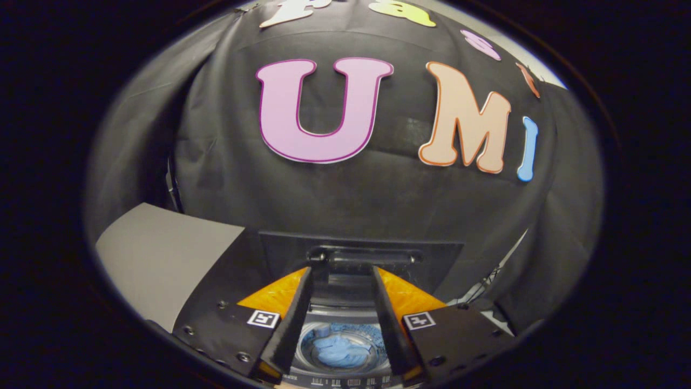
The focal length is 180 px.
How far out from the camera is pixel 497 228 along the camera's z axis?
525mm

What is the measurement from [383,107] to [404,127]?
69 millimetres

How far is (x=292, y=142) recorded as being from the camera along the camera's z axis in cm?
35.9

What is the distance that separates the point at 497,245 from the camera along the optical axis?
1.884ft

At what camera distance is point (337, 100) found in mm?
318

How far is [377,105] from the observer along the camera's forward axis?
32.4 centimetres

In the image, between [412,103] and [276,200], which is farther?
[276,200]

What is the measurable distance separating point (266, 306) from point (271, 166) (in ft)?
1.24

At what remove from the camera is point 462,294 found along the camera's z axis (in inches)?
30.78

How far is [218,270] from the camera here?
170 mm

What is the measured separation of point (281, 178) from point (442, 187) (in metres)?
0.42

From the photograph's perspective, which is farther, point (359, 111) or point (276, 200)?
point (276, 200)

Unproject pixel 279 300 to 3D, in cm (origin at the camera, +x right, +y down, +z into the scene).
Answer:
(-4.3, 7.0, 8.6)

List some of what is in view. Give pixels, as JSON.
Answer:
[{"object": "open washing machine", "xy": [346, 373]}, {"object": "bare grey panel", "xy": [161, 259]}]

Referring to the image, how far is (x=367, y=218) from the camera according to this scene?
465 millimetres

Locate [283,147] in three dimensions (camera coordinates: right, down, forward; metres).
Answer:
(-0.150, -0.141, 0.363)

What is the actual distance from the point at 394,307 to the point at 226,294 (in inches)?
9.68

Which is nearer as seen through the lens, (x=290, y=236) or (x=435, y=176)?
(x=290, y=236)
